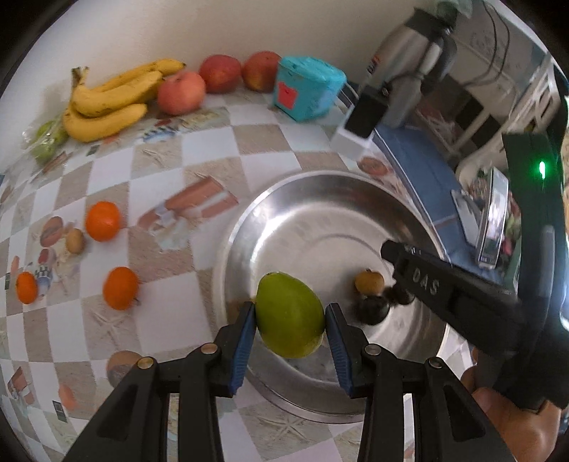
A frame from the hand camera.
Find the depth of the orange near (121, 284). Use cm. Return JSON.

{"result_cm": 13.0}

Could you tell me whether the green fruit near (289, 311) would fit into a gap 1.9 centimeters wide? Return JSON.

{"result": false}

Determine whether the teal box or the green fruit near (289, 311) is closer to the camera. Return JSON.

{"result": "green fruit"}

